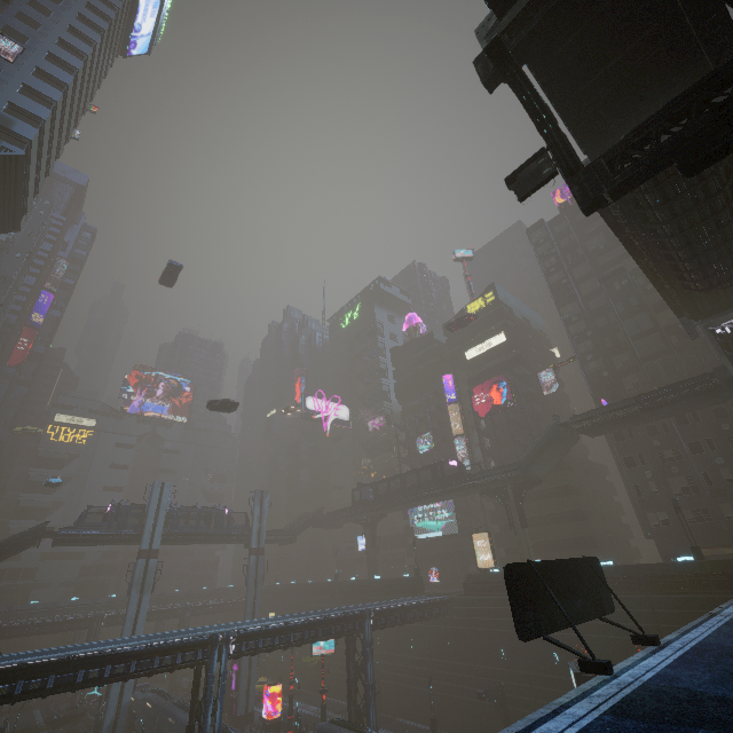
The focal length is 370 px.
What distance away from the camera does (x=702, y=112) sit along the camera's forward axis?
34.2ft

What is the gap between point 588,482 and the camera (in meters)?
49.8

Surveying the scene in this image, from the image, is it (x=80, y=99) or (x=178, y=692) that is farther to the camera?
(x=178, y=692)

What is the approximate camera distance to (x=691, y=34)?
41.8 feet

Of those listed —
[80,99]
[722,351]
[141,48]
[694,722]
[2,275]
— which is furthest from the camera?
[2,275]

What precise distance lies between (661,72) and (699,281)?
12.0 meters

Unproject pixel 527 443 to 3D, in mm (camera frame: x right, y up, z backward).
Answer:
(22818, -10962, -51969)

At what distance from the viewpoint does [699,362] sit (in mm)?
39688

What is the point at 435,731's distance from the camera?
34406 mm

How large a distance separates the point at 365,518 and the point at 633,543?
55.8 meters

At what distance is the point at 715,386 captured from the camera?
30266 millimetres

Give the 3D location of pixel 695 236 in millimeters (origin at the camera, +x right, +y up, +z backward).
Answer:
(15807, 6240, -17594)

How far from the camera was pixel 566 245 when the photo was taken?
5534 centimetres

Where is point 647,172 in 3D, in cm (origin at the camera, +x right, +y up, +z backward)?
(842, 581, -1097)

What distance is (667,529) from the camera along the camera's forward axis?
121 ft

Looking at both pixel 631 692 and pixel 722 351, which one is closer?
pixel 631 692

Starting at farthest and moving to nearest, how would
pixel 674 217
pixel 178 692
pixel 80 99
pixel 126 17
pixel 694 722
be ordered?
1. pixel 178 692
2. pixel 126 17
3. pixel 80 99
4. pixel 674 217
5. pixel 694 722

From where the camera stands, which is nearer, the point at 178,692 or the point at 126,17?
the point at 126,17

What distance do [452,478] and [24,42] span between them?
61693mm

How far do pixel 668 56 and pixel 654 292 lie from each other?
1570 inches

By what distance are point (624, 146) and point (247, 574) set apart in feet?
192

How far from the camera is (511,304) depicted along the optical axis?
6431cm

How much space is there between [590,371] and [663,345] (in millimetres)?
7891
